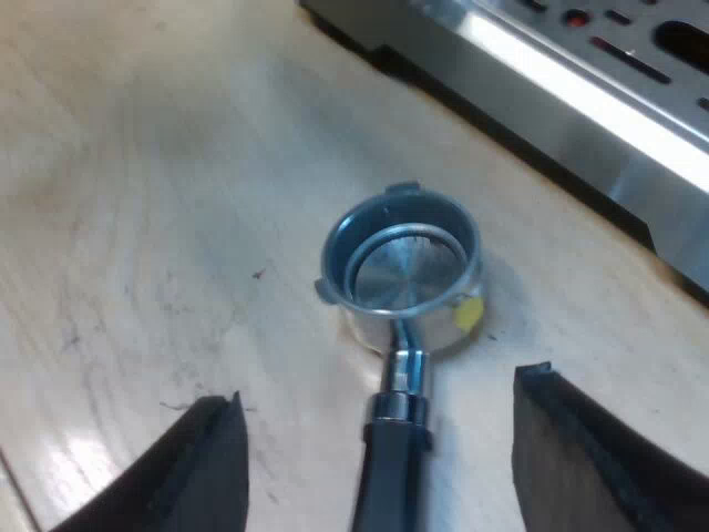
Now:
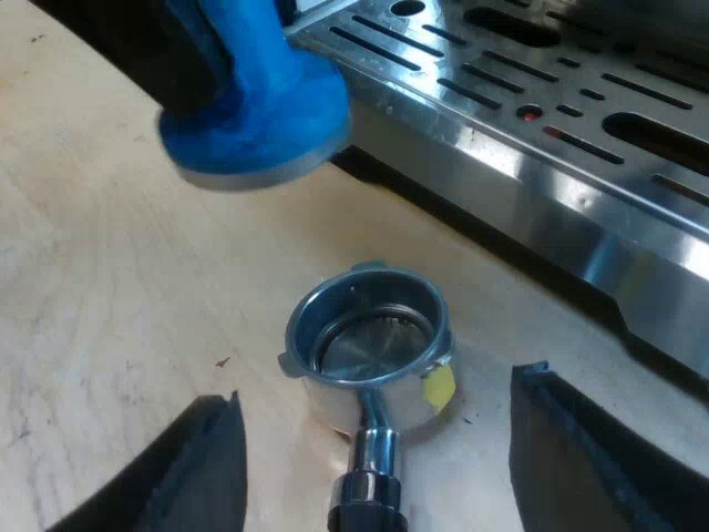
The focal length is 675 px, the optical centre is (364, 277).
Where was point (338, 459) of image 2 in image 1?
[371, 371]
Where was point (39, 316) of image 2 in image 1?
[77, 222]
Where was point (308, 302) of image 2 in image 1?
[341, 226]
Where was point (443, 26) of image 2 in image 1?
out of view
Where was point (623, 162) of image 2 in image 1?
[669, 81]
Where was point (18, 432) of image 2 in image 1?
[68, 338]
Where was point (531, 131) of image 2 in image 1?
[575, 41]
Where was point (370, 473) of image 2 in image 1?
[401, 393]
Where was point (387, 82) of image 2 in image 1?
out of view
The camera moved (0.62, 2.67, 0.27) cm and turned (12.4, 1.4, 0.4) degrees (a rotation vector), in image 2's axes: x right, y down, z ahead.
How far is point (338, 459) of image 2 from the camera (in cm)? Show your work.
Same point in image 1: (371, 371)
Lens distortion: small
Corrected for the turn = (371, 371) rotated by (-12.4, -1.4, -0.4) degrees = (356, 527)
Disparity in y = 527 − 459 = 68 px
Pixels from centre = 527 − 277 = 250 px
Depth = (focal length × move down − pixels from centre × move ahead) ÷ disparity = (675 × 2.67 − 250 × 0.27) ÷ 68 = (1802.25 − 67.5) ÷ 68 = 1734.75 ÷ 68 = 25.5 cm
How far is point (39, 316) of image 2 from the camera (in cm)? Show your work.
Same point in image 1: (77, 222)
Lens distortion: small
Corrected for the turn = (77, 222) rotated by (-12.4, -1.4, -0.4) degrees = (56, 371)
Disparity in y = 371 − 316 = 55 px
Pixels from centre = 371 − 277 = 94 px
Depth = (focal length × move down − pixels from centre × move ahead) ÷ disparity = (675 × 2.67 − 94 × 0.27) ÷ 55 = (1802.25 − 25.38) ÷ 55 = 1776.87 ÷ 55 = 32.3 cm
